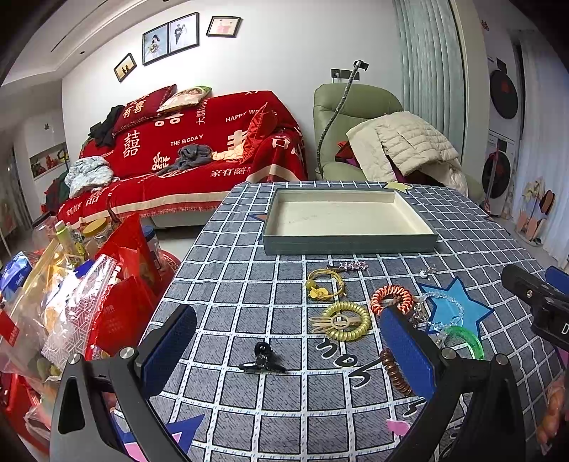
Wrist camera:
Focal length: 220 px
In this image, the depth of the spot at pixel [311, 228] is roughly 40 cm.
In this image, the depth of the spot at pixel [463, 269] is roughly 28 cm.
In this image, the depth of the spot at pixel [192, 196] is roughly 117 cm.
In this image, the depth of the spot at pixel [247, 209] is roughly 49 cm.
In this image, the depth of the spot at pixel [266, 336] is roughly 22 cm.
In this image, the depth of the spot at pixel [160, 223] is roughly 132 cm.
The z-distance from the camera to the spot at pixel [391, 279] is 28 cm.
